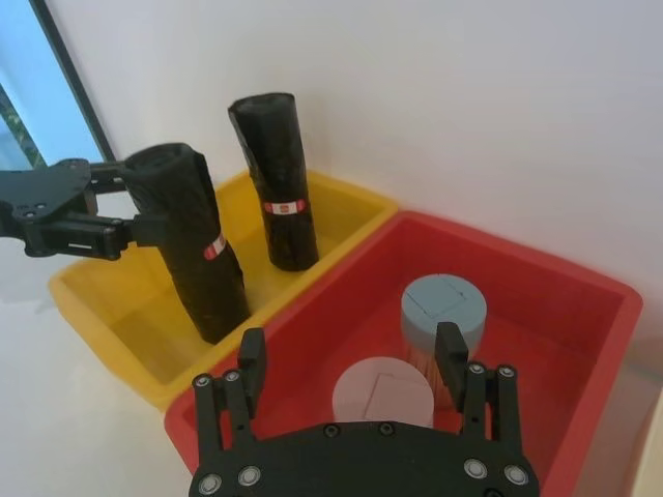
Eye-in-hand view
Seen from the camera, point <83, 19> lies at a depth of 22 in.
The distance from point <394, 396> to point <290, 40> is 12 in.
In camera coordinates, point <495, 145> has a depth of 11 in.
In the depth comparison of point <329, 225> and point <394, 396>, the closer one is point <394, 396>.
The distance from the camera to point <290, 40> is 14 in.
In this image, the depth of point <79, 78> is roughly 27 in.
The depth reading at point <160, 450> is 11 in.
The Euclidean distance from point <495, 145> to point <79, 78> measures 28 in.
